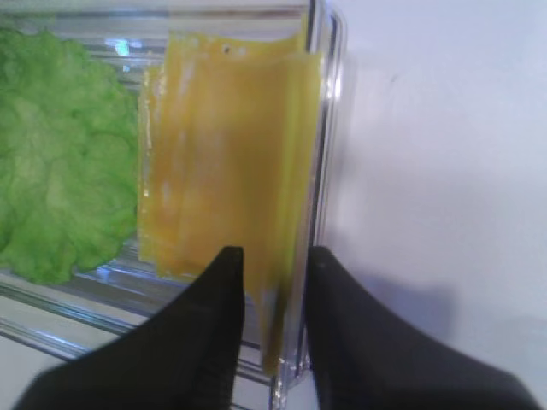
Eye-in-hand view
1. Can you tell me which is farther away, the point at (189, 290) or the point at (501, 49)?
the point at (501, 49)
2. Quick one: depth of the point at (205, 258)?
0.17 m
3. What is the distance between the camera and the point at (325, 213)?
0.19 m
